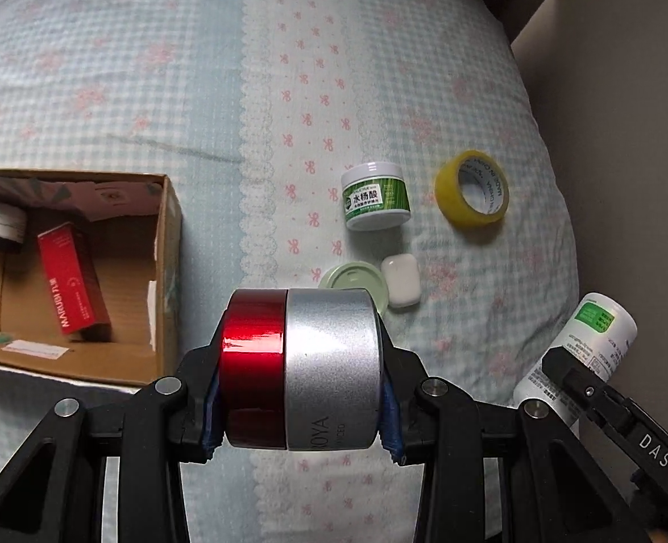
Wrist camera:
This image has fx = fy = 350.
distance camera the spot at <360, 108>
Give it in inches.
In camera coordinates, the spot at <360, 108> has a depth of 16.1 in.

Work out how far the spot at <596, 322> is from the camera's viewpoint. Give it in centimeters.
The estimated depth of the spot at <596, 322> from the camera is 16.4 cm.

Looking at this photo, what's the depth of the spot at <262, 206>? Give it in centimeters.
The camera is separated from the spot at <262, 206> by 36.5 cm.

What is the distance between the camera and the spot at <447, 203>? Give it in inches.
The spot at <447, 203> is at a depth of 16.0 in.

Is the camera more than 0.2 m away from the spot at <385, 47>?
Yep.

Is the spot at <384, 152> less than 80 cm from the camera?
Yep.

